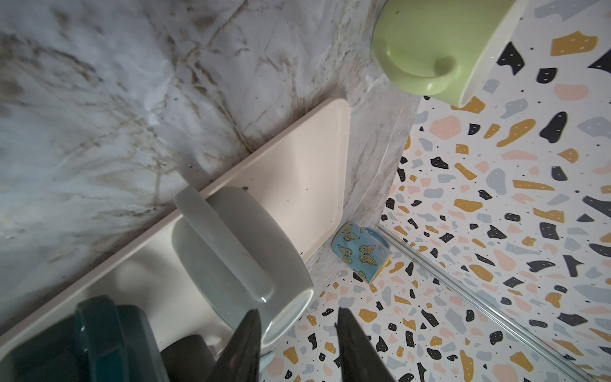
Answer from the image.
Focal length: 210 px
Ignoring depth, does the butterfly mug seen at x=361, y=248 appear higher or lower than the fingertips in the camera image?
Higher
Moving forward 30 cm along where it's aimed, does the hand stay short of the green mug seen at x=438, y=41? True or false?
False
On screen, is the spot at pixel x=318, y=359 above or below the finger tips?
Below
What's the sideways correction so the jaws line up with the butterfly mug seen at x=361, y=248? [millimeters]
Right: 129 mm
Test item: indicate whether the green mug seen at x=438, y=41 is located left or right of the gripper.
Right
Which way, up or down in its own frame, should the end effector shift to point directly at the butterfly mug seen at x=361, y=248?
Down
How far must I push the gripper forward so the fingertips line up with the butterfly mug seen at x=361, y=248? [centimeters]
About 30.4 cm
